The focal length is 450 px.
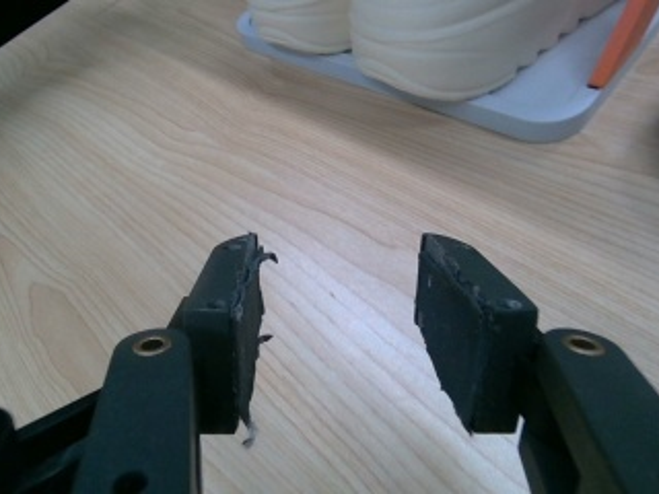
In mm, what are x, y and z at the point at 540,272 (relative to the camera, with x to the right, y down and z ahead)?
(82, 10, 179)

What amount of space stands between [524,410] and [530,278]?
112 mm

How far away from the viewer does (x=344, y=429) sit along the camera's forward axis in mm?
161

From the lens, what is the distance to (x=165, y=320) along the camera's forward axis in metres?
0.203

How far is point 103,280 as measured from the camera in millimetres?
225

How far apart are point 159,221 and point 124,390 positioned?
0.643 feet

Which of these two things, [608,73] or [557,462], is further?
[608,73]

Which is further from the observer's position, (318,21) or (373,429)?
(318,21)

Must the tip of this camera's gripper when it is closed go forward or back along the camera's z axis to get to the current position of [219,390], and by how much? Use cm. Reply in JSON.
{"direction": "back", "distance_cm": 3.8}

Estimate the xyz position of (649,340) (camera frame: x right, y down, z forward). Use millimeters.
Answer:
(108, 32, 157)

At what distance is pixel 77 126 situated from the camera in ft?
1.026

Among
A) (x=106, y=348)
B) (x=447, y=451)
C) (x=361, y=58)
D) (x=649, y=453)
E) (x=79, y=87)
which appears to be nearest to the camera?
(x=649, y=453)

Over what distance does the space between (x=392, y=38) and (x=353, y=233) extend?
90 mm

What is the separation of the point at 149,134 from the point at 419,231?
0.192m

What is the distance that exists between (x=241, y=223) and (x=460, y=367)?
0.162m

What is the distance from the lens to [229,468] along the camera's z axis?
0.161 m

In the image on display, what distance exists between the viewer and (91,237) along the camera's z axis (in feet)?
0.804

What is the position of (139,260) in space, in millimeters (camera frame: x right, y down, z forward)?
(-100, 7, 228)

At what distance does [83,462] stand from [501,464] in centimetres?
13.5

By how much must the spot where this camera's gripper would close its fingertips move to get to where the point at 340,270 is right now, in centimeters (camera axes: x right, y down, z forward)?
(0.2, 0.4, 8.6)

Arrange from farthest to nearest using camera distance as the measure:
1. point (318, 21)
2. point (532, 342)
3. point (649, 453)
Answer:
1. point (318, 21)
2. point (532, 342)
3. point (649, 453)

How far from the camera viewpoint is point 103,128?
30.3cm

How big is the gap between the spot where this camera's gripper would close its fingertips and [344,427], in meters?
0.076

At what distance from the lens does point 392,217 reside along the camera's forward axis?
0.208 m

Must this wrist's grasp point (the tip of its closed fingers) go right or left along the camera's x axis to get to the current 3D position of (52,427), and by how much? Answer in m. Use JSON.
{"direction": "left", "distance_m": 0.042}

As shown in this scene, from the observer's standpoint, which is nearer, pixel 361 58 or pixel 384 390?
pixel 384 390

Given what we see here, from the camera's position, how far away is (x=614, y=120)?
0.696 feet
